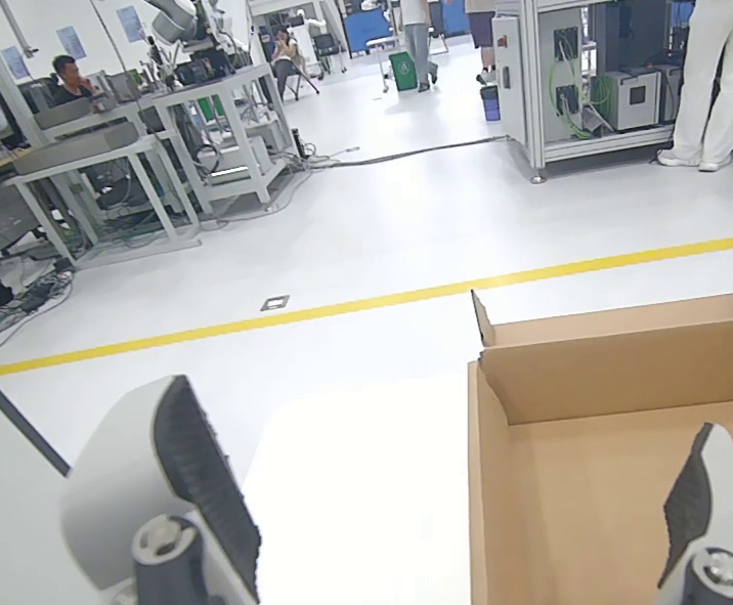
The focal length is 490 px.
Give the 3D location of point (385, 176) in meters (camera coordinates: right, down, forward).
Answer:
(0.147, -0.893, 3.764)

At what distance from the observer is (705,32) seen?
7.608ft

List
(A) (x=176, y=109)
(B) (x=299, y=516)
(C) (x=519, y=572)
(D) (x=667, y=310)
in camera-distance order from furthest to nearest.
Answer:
(A) (x=176, y=109) → (D) (x=667, y=310) → (B) (x=299, y=516) → (C) (x=519, y=572)

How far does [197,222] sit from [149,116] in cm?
79.6

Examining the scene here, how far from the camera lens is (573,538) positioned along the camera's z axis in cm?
26.9

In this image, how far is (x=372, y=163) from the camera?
4.11 metres

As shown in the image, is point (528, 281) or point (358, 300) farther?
point (358, 300)

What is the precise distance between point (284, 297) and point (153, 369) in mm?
664

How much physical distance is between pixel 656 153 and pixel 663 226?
1.05m

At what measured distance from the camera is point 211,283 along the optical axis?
2.89m

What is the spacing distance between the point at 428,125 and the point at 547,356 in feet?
15.16

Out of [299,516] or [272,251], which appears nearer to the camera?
[299,516]

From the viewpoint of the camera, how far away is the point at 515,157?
3.44m

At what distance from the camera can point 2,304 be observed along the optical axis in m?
3.47

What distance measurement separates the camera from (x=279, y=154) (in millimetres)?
4291

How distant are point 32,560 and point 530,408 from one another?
0.51 metres

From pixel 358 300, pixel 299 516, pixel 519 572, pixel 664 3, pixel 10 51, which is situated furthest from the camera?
pixel 10 51

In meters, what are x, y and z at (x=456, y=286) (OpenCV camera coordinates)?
(0.387, -0.073, 2.146)

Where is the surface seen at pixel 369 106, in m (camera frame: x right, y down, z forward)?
(0.048, -2.053, 5.702)

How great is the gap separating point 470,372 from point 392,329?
5.339ft

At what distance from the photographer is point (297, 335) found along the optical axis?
2139mm

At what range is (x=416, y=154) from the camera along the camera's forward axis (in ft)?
13.34

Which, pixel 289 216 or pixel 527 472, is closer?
pixel 527 472
